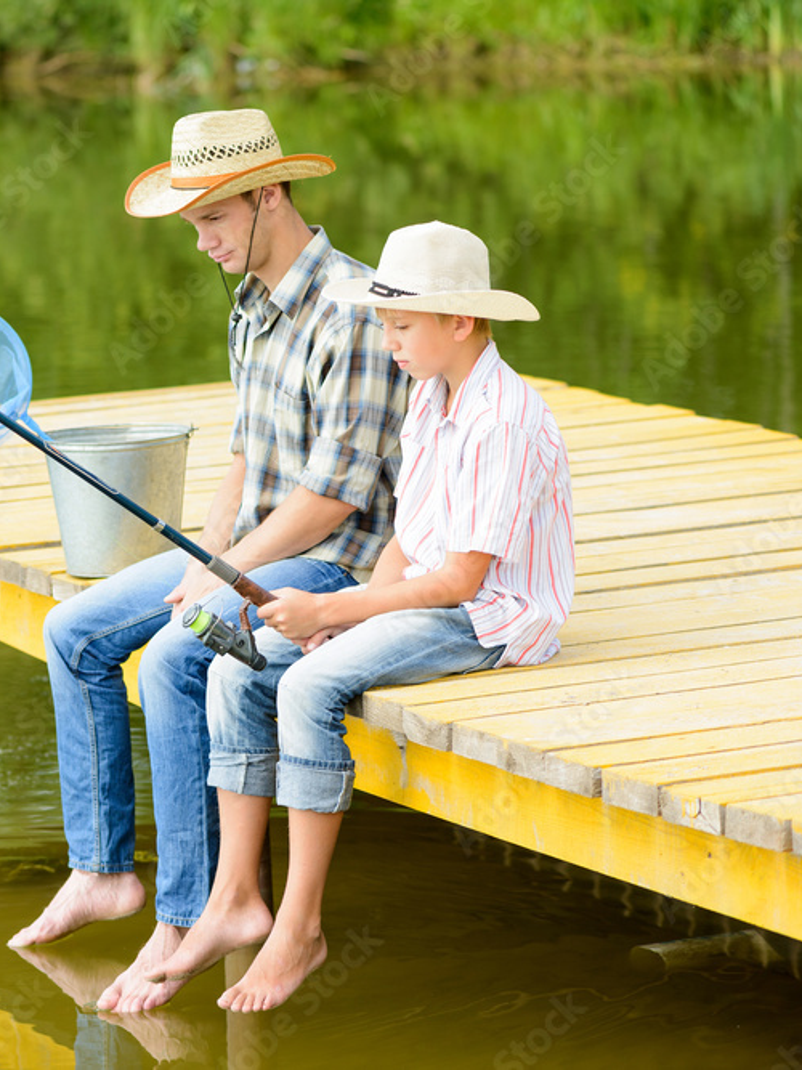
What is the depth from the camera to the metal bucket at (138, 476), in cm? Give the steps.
Edges: (104, 425), (104, 577)
Actual size parallel to the image plane ≈ 24.7 cm
Apparent size = 577 − 425 = 152 px
Focal length ≈ 4270 px
Depth = focal length × actual size / apparent size = 4270 × 24.7 / 152 = 693.9 cm
